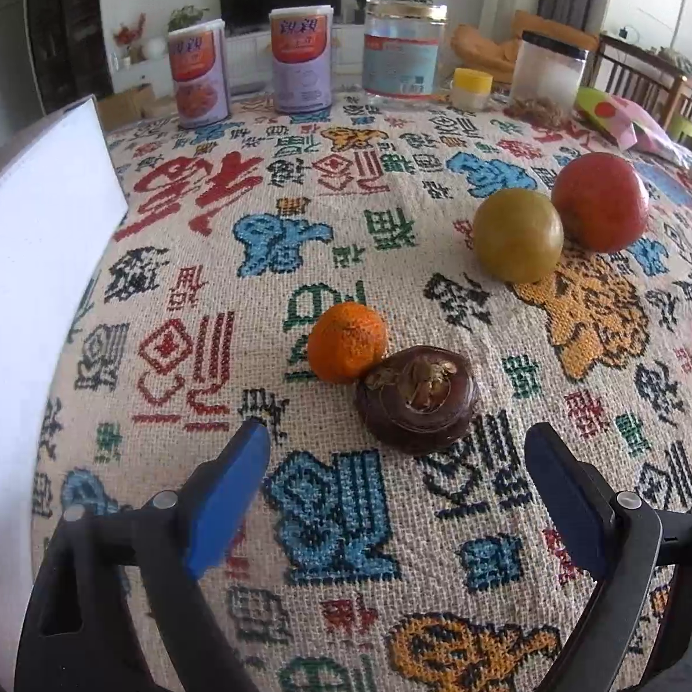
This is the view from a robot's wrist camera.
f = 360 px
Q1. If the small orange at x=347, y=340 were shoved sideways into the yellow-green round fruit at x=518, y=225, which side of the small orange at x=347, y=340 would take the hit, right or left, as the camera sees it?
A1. right

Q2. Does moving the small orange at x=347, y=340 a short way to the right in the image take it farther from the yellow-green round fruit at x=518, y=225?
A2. no

